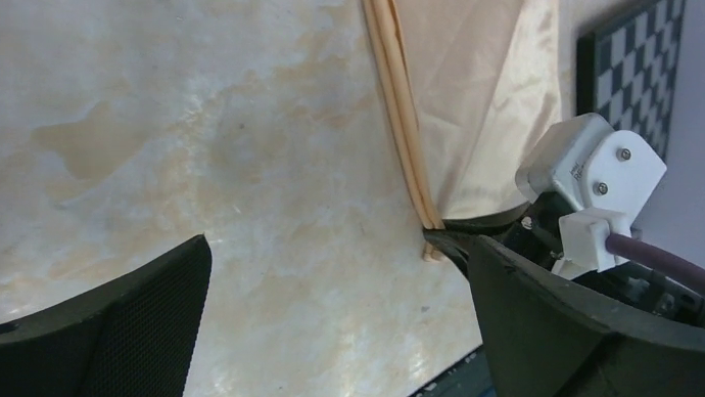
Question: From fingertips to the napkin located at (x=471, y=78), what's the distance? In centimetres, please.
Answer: 25.0 cm

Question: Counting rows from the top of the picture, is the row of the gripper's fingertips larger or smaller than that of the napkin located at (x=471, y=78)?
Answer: larger

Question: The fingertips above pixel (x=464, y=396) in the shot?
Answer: yes

